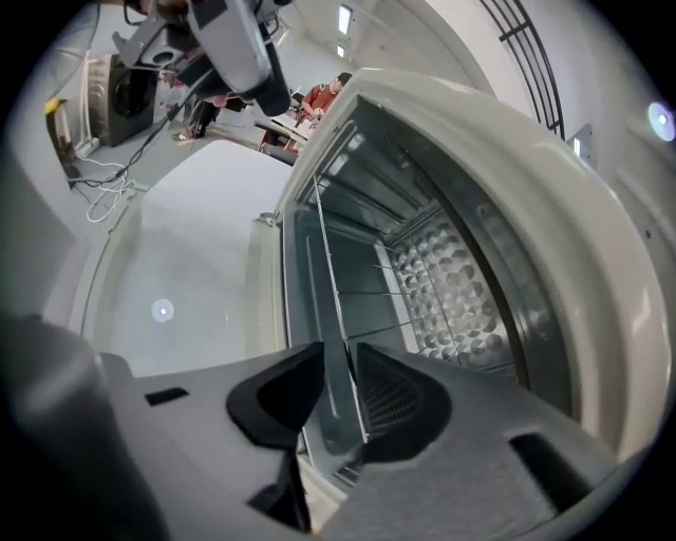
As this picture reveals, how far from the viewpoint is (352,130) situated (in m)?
0.141

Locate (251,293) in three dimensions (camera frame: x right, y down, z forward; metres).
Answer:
(-0.113, 0.036, 0.188)

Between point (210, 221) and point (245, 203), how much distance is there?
0.073 metres

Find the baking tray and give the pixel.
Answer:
[340, 306]

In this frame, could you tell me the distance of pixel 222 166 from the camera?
265 millimetres

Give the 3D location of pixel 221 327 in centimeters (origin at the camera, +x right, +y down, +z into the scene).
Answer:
(-13.7, 7.2, 15.2)

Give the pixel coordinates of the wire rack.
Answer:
(334,286)

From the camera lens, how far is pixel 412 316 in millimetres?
283

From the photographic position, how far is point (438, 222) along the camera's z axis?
0.271 m

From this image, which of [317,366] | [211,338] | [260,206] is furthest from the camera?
[260,206]

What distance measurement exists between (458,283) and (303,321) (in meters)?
0.254

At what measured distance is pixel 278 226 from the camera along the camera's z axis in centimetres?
24.9

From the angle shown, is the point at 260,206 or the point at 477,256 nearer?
the point at 477,256

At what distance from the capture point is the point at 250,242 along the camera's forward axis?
0.714 ft

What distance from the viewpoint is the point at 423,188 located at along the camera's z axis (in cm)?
23.2

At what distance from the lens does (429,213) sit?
0.281 metres

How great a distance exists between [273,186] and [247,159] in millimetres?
123

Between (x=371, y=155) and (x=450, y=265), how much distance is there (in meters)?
0.221

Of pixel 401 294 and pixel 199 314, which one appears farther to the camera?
pixel 401 294
